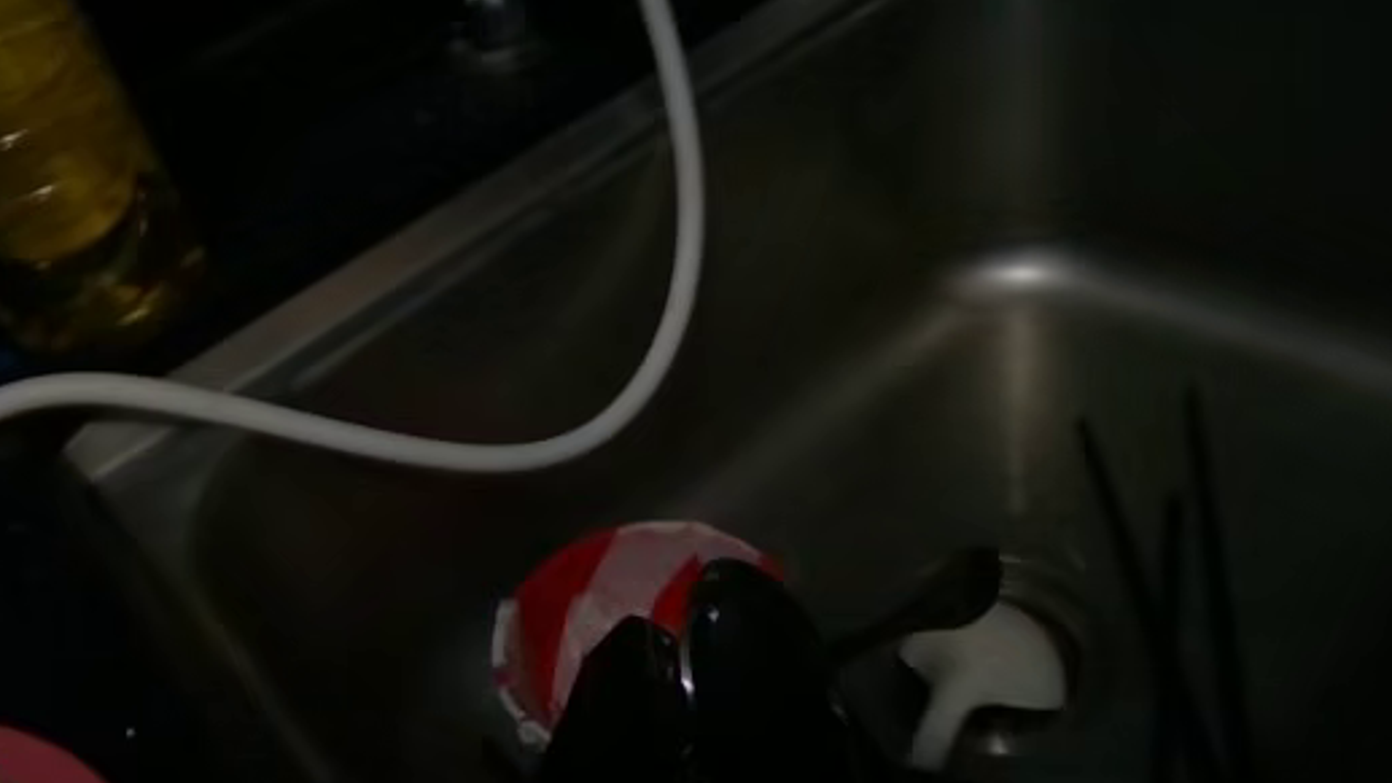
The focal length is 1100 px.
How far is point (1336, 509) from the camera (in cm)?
49.0
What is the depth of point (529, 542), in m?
0.506
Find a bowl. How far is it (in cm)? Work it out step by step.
Position in the image: (582, 617)
Edge pixels: (495, 685), (716, 531)
Span in the image = sqrt((716 - 495)**2 + (685 - 531)**2) = 269 px
True span ~ 12.2 cm
Depth = focal length * true span / span in the image = 1100 * 12.2 / 269 = 49.9 cm
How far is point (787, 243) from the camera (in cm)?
53.7
